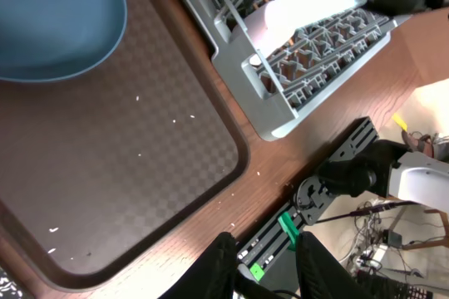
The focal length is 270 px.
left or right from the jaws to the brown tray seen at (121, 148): Left.
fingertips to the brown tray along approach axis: 24.1cm.
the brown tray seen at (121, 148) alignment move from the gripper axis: Left by 18.2cm, down by 7.8cm.
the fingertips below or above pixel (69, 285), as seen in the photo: Above.
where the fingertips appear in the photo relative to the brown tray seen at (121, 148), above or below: Below.
